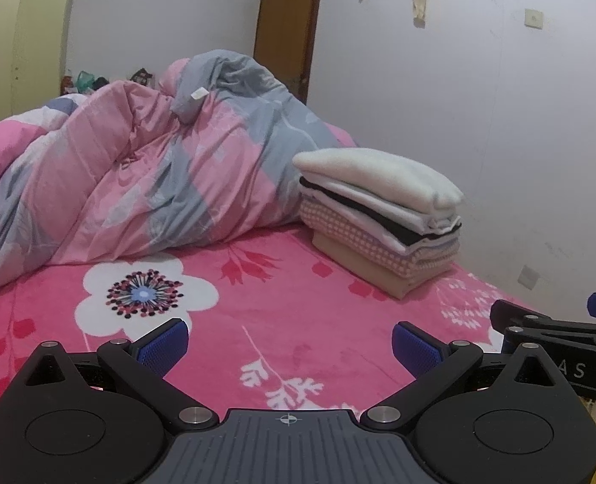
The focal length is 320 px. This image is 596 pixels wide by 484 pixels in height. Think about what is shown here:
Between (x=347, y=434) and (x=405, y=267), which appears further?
(x=405, y=267)

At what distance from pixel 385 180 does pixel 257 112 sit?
39.7cm

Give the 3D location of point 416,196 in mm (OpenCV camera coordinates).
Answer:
(187, -72, 477)

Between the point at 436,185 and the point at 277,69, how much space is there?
215.0 cm

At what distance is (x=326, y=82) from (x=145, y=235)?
1770mm

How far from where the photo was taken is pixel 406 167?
20.57 inches

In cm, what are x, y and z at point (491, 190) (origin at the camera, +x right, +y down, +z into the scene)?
(84.1, -22.9, 119.6)

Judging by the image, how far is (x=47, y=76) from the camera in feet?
4.394

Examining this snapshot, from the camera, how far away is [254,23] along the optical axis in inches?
93.13

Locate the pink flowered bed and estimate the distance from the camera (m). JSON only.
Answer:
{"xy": [246, 321], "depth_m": 0.458}

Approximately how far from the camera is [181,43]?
2.113 metres

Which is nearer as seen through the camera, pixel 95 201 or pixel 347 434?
pixel 347 434

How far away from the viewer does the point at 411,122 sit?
4.794ft

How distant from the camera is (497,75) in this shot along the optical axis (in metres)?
1.029

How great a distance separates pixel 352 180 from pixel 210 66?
0.433 metres

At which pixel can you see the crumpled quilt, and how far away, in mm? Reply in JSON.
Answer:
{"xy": [140, 181], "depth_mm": 543}

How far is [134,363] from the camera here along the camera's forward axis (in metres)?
0.078

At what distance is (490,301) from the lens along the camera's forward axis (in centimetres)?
56.9

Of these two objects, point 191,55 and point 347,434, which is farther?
point 191,55
